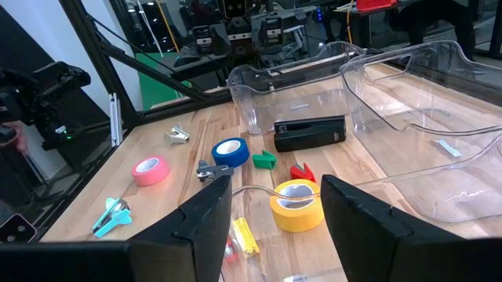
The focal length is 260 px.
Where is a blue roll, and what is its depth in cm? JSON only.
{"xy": [230, 151], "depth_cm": 43.8}
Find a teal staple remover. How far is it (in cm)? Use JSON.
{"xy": [115, 216], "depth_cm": 35.5}
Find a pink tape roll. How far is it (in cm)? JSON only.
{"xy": [150, 171], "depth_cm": 43.2}
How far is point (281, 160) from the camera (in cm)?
40.2
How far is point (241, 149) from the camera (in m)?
0.419
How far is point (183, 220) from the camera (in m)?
0.067
